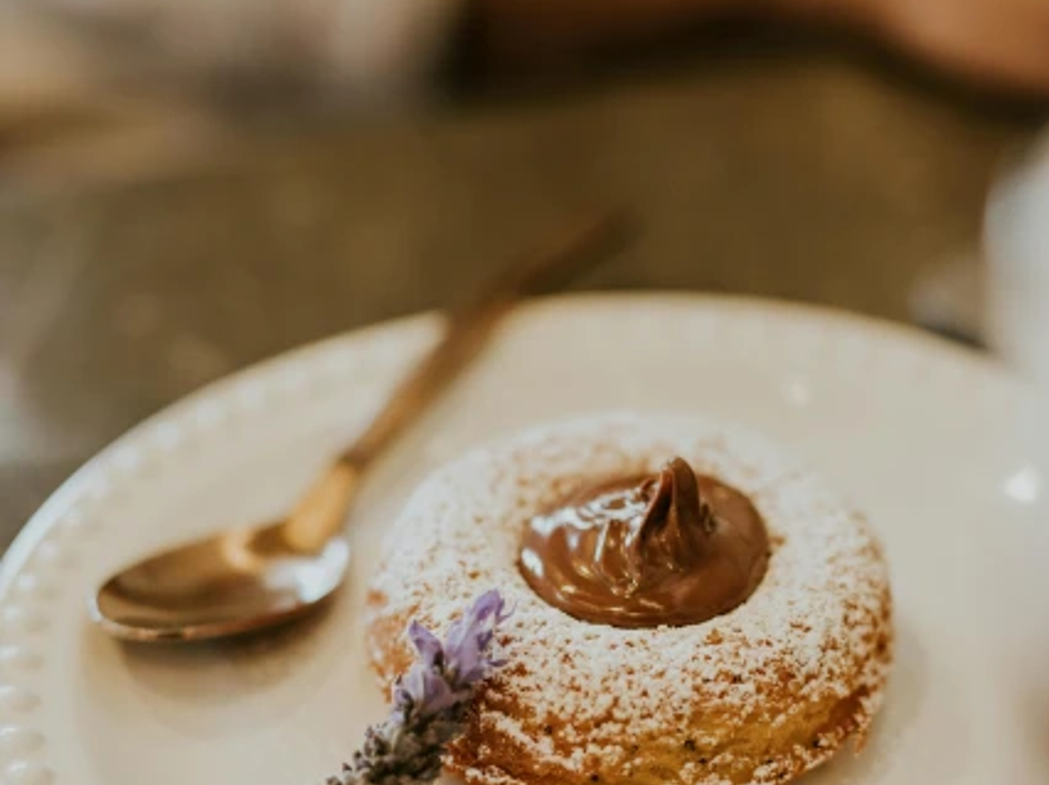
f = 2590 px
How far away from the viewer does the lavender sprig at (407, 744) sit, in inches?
12.9 in.

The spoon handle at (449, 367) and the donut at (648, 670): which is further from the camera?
Farther: the spoon handle

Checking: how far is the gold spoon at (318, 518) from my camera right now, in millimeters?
Somewhere near 394 mm.

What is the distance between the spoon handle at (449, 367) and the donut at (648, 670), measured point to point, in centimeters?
Straight line: 10.5 cm.

